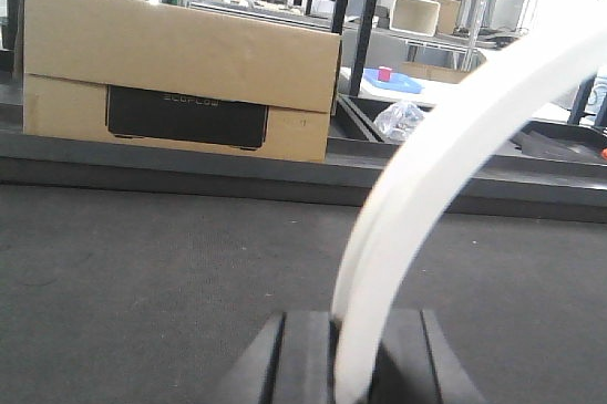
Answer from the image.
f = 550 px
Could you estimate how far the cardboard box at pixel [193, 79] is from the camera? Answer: 0.843 metres.
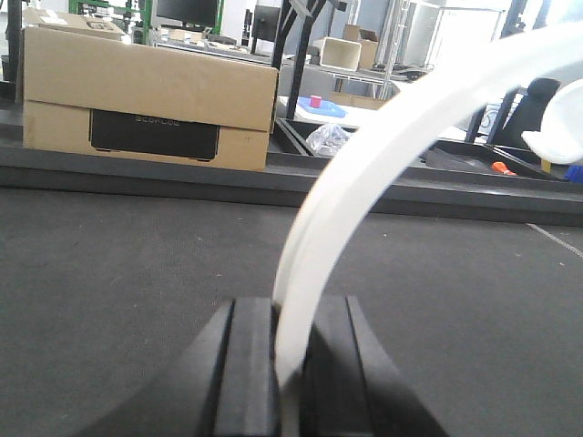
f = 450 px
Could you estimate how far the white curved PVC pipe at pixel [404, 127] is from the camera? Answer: 0.090 metres.
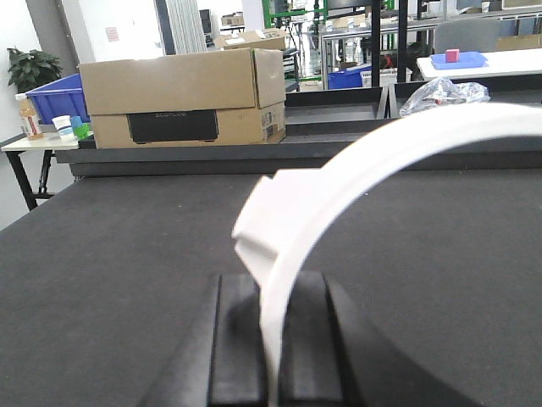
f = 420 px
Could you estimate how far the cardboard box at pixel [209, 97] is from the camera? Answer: 0.997 metres.
